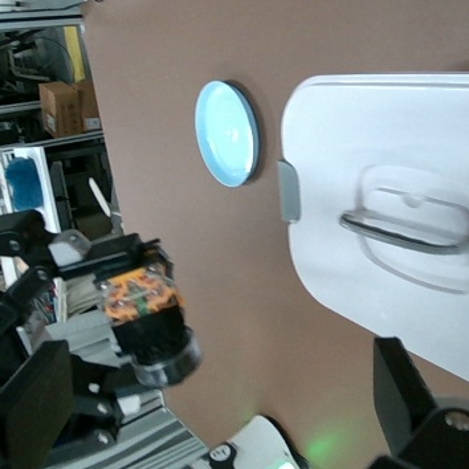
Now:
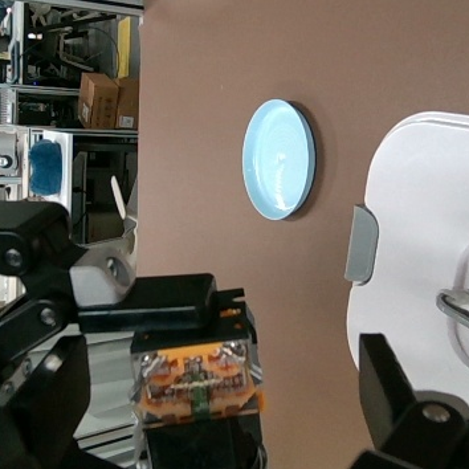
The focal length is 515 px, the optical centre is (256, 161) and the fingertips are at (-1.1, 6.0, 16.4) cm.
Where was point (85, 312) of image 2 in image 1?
[63, 268]
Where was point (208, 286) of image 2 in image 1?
[134, 240]
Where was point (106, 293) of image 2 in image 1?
[74, 255]
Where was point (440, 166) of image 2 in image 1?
[328, 118]
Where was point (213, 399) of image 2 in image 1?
[148, 302]
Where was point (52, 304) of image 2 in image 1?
[43, 267]
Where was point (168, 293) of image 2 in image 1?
[110, 248]
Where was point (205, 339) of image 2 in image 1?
[135, 268]
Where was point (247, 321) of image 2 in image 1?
[159, 255]
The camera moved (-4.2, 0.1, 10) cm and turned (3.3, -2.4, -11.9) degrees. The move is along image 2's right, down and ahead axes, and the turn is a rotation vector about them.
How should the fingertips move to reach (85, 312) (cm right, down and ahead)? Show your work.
Match in image 1: (63, 268)
Lens distortion: small
Corrected for the turn = (63, 268) rotated by (-3.3, 2.4, 11.9) degrees = (64, 257)
Parallax in y = 257 - 312 = -55 px
Pixels from centre = 257 - 161 = 96 px
Depth = (focal length * move down - pixels from centre * move ahead) / parallax = (515 * 0.1 - 96 * 10) / (-55) = (51.5 - 960) / (-55) = -908.5 / (-55) = 16.5 cm
Right of the camera = (x - centre x) * depth / focal length = (85 - 256) * 16.5 / 515 = -5.5 cm
Down from the camera = (y - centre y) * depth / focal length = (312 - 161) * 16.5 / 515 = 4.8 cm
From the fingertips = (right, down, depth) - fingertips = (-5.5, 4.8, 16.5) - (-1.1, 6.0, 16.4) = (-4.4, -1.2, 0.1) cm
Is that point where the fingertips would close? maybe
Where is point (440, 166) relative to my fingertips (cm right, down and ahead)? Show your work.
Match in image 1: (328, 118)
Lens distortion: small
Corrected for the turn = (328, 118) rotated by (-3.3, 2.4, 11.9) degrees = (354, 165)
Parallax in x = 354 - 440 = -86 px
Pixels from centre = 354 - 256 = 98 px
Depth = (focal length * move right - pixels from centre * move ahead) / parallax = (515 * (-4.2) - 98 * 10) / (-86) = (-2163 - 980) / (-86) = -3143 / (-86) = 36.5 cm
Right of the camera = (x - centre x) * depth / focal length = (440 - 256) * 36.5 / 515 = 13.0 cm
Down from the camera = (y - centre y) * depth / focal length = (166 - 161) * 36.5 / 515 = 0.4 cm
From the fingertips = (right, down, depth) - fingertips = (13.0, 0.4, 36.5) - (-1.1, 6.0, 16.4) = (14.1, -5.6, 20.1) cm
Is that point where the fingertips would close? no
